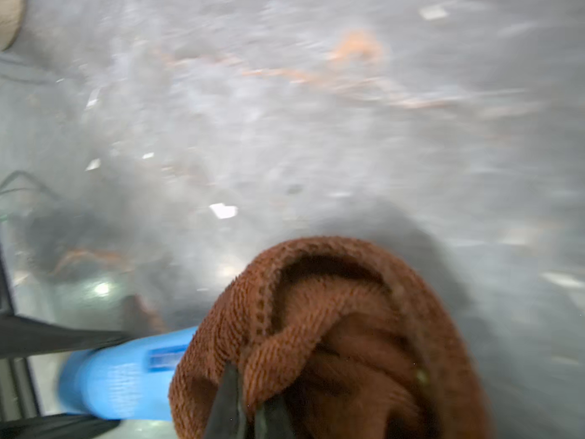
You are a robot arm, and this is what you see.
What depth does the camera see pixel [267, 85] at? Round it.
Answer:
about 0.13 meters
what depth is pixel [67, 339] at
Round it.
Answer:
about 0.11 meters
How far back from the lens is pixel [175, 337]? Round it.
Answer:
about 0.11 meters
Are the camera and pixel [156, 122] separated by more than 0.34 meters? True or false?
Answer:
false
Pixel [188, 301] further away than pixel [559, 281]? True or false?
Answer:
true
